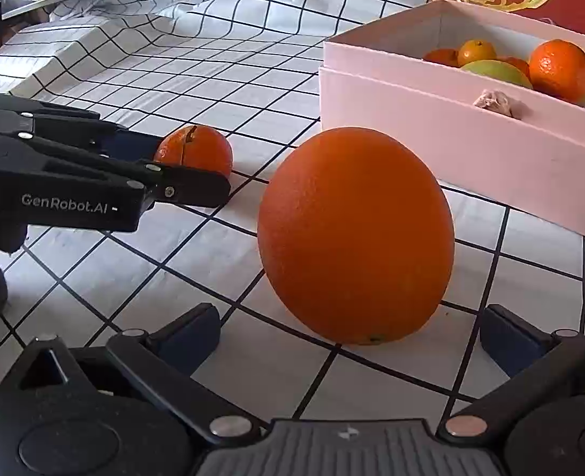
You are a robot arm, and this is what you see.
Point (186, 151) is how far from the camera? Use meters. Roughly 0.203 m from the viewpoint.
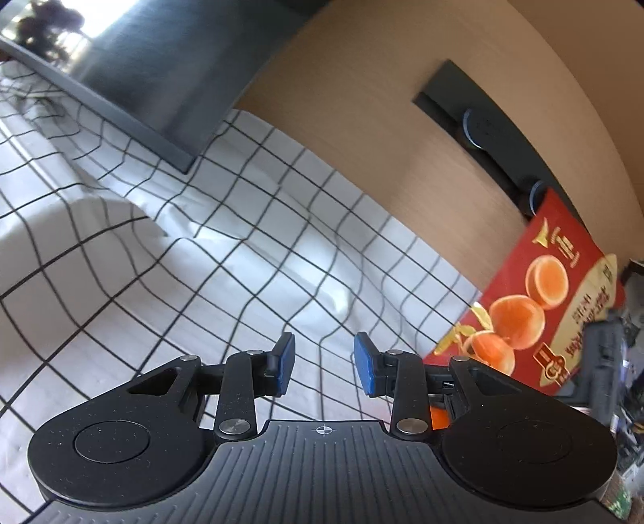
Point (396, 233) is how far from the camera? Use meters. Roughly 0.396 m from the viewpoint.
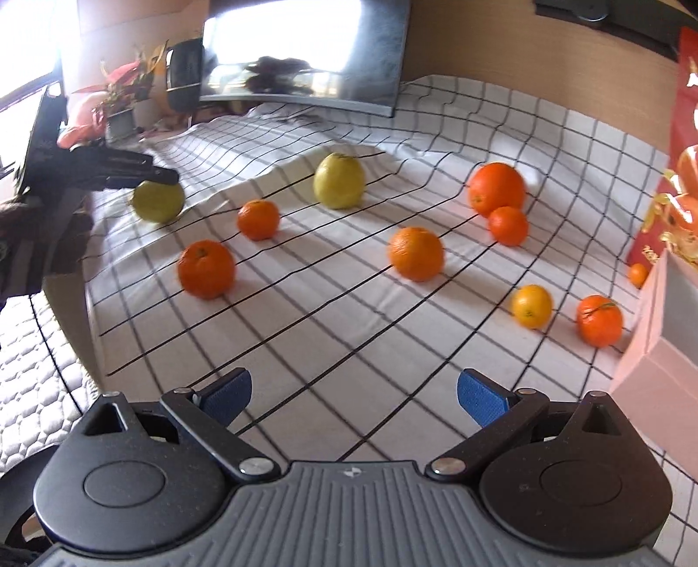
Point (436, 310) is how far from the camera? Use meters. Roughly 0.246 m from the viewpoint.
